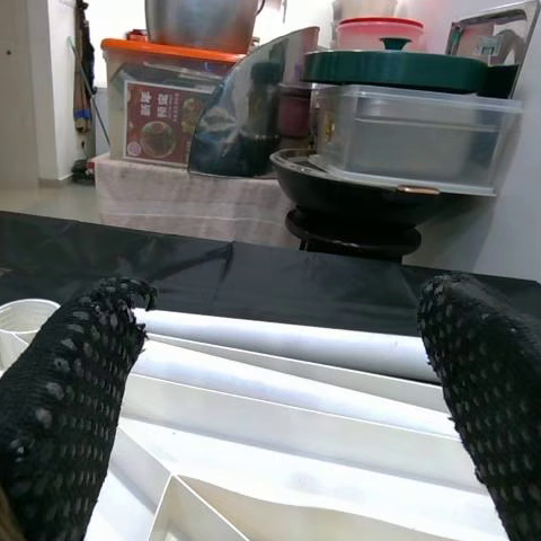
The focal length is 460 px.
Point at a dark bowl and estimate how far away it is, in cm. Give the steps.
Position in the image: (315, 191)
Edge pixels: (277, 172), (429, 218)
Apparent size = √((429 - 277)² + (218 - 172)²) = 159 px
Actual size ≈ 28.5 cm
Distance from the camera = focal length · actual size / apparent size = 460 · 28.5 / 159 = 82.5 cm
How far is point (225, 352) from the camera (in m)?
0.334
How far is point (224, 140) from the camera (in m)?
1.083
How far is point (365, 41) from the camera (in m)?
1.115
